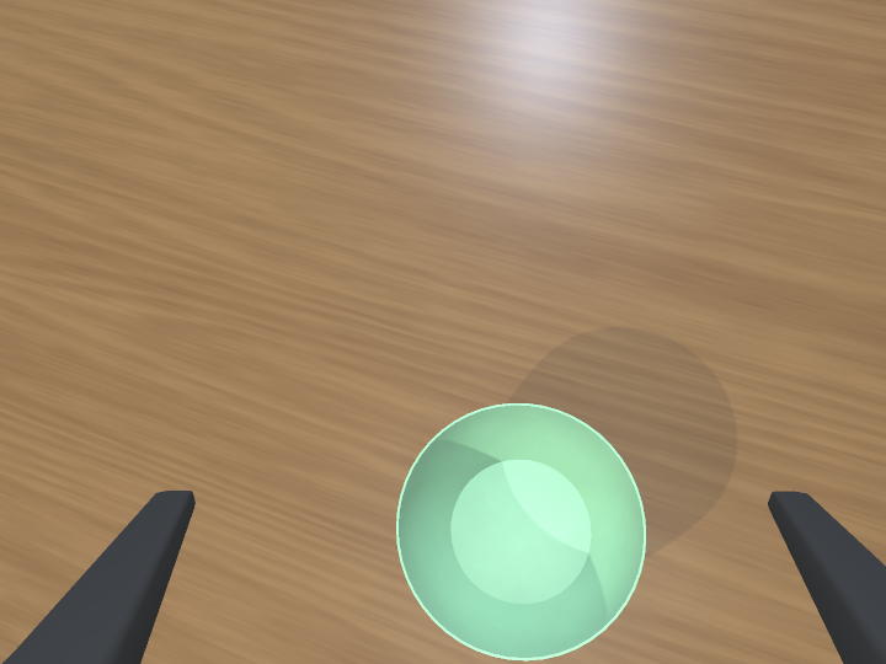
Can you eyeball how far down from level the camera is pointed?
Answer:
Approx. 70°
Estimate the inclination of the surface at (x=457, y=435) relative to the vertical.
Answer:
Approx. 15°
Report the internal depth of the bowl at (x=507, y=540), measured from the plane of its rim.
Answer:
Approx. 4 centimeters
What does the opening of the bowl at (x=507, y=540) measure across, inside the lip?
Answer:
Approx. 11 centimeters
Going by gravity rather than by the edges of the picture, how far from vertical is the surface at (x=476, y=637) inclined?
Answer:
Approx. 14°
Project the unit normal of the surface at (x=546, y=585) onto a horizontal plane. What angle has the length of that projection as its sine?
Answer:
Approx. 0°
